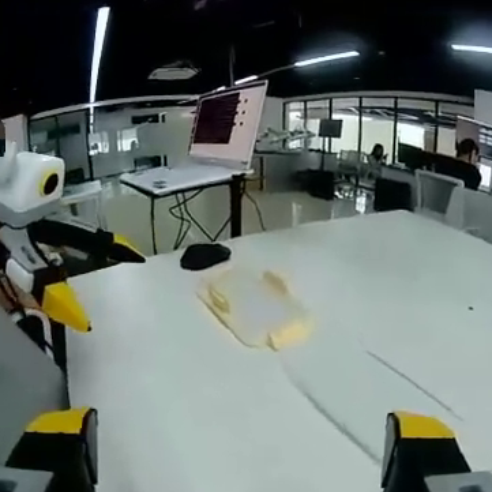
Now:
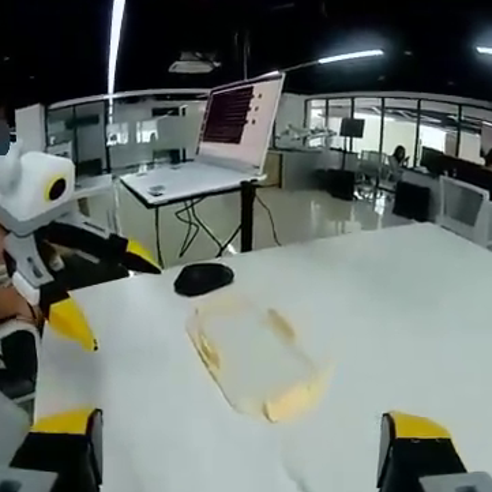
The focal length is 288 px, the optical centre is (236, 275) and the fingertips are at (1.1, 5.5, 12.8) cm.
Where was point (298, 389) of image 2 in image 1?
[297, 326]
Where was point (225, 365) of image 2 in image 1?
[234, 312]
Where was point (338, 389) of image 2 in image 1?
[330, 327]
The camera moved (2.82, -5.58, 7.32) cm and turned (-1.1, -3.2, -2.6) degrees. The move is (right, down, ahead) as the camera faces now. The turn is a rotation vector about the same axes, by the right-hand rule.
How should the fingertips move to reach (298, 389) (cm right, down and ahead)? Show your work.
In image 1: (297, 326)
Lens distortion: too large to triangulate
Depth by eye ≈ 27.5 cm
Right of the camera ≈ 6.5 cm
Down from the camera ≈ 11.8 cm
Offset = (right, down, depth) - fingertips = (6.5, 11.8, 27.5) - (1.1, 5.5, 12.8) = (5.4, 6.3, 14.7) cm
Is that point where the fingertips would close? no
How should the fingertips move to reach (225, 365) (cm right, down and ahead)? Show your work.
In image 1: (234, 312)
Lens distortion: small
Without the rotation = (234, 312) rotated by (1.1, 3.2, 2.6) degrees = (249, 307)
Shift in y = 307 - 365 = -58 px
Pixels from centre = 307 - 275 = 32 px
Depth = (focal length × move down - pixels from centre × move ahead) / shift = (288 × (-5.58) - 32 × 7.32) / (-58) = (-1607.04 - 234.24) / (-58) = -1841.28 / (-58) = 31.7 cm
Right of the camera ≈ -1.2 cm
Down from the camera ≈ 10.4 cm
Offset = (right, down, depth) - fingertips = (-1.2, 10.4, 31.7) - (1.1, 5.5, 12.8) = (-2.3, 4.9, 18.9) cm
Is that point where the fingertips would close? no
